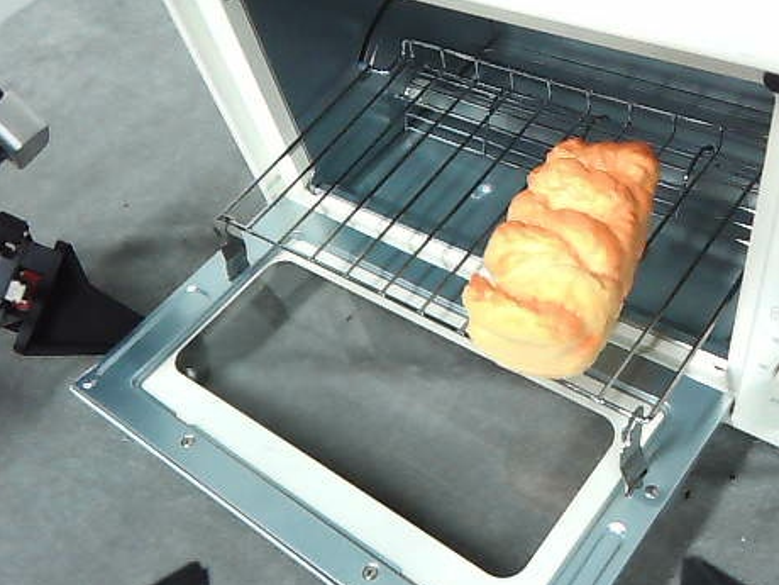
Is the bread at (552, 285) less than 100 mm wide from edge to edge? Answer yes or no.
Yes
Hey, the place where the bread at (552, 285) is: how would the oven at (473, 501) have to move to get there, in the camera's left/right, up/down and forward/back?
Right: 26 mm; up: 92 mm; back: 96 mm
